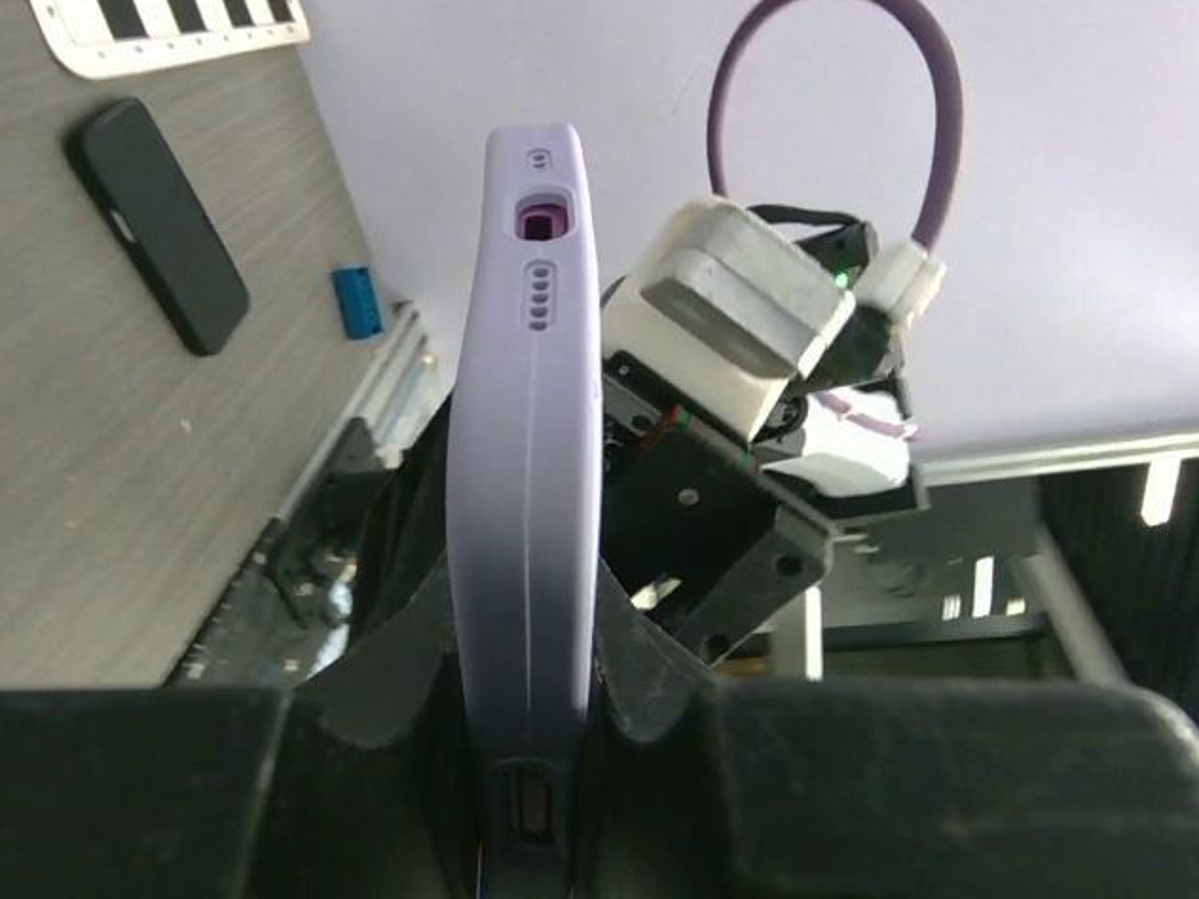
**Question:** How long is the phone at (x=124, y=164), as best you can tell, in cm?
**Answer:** 15.1 cm

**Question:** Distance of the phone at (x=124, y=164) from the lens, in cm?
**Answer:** 47.2 cm

